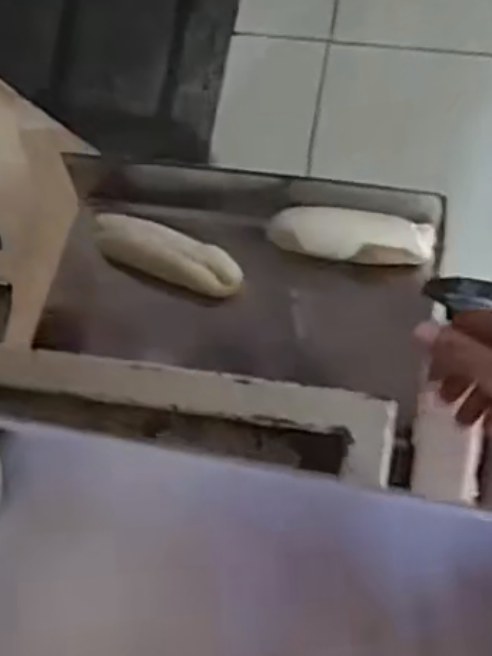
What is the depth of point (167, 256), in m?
0.805
